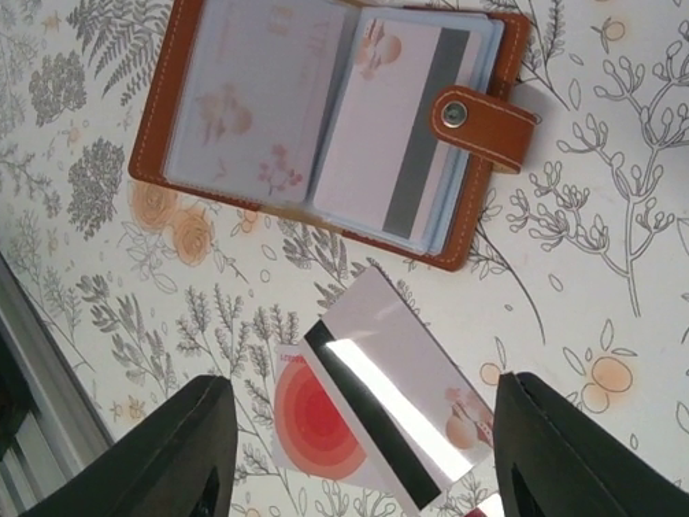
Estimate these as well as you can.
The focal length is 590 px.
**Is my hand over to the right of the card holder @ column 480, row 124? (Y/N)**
N

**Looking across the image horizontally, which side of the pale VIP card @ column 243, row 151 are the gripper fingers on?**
Right

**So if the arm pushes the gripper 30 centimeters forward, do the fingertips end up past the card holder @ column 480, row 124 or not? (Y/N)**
Y

